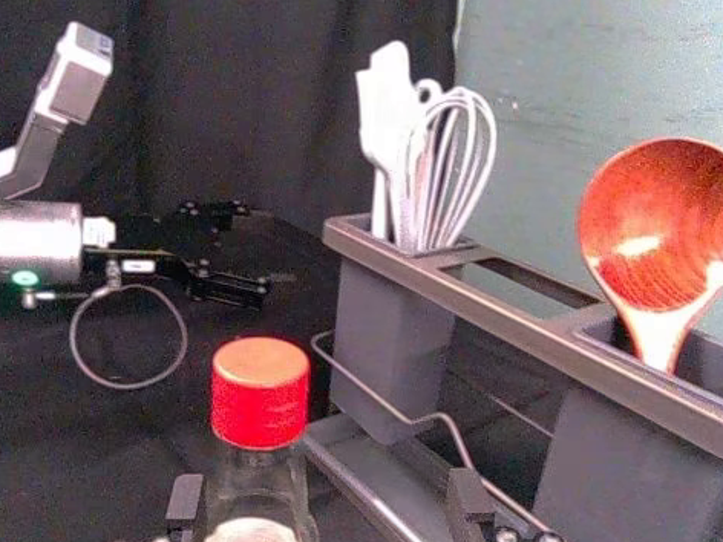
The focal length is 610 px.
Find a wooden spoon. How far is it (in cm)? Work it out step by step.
Location: (670, 207)
Edge pixels: (612, 305), (714, 147)
Span in the image = √((714 − 612)² + (305 − 147)²) = 188 px
Physical span ≈ 7.0 cm
Depth = focal length × physical span / span in the image = 610 × 7.0 / 188 = 22.7 cm
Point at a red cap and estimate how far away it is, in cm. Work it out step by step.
Location: (261, 374)
Edge pixels: (260, 337), (260, 449)
Span in the image = 449 − 337 = 112 px
Physical span ≈ 3.5 cm
Depth = focal length × physical span / span in the image = 610 × 3.5 / 112 = 19.1 cm
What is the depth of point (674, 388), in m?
0.201
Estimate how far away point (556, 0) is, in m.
0.786
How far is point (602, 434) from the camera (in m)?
0.231
